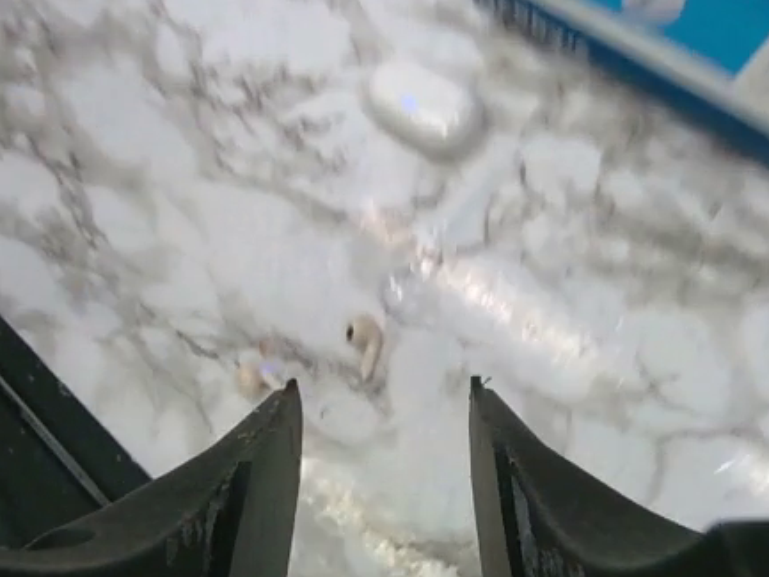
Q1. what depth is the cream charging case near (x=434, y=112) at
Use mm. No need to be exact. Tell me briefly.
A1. Measured from the camera, the cream charging case near (x=434, y=112) is 347 mm away.

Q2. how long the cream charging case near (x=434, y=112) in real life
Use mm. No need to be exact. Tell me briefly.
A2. The longest measurement of the cream charging case near (x=434, y=112) is around 65 mm.

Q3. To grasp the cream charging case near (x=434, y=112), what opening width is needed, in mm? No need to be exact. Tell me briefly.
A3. The cream charging case near (x=434, y=112) measures 37 mm across.

